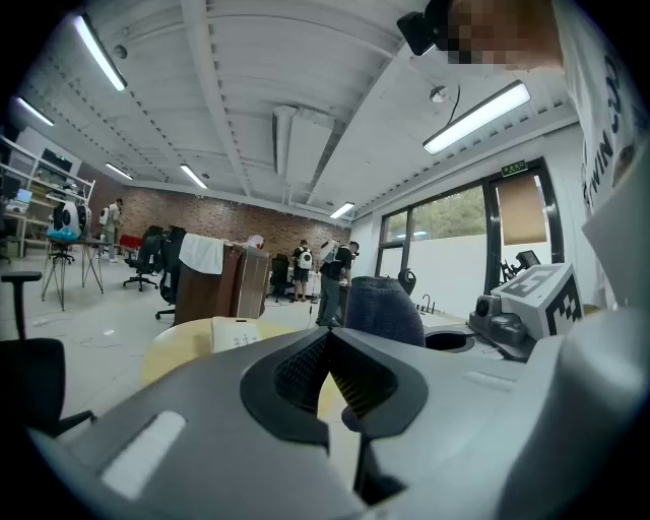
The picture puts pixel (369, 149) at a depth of 6.8 ft.
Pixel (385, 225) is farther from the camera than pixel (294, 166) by 4.7 ft.
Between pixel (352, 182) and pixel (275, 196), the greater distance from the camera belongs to pixel (275, 196).
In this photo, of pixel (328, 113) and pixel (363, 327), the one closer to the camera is pixel (363, 327).
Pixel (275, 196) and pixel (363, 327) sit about 15.7 ft from each other.
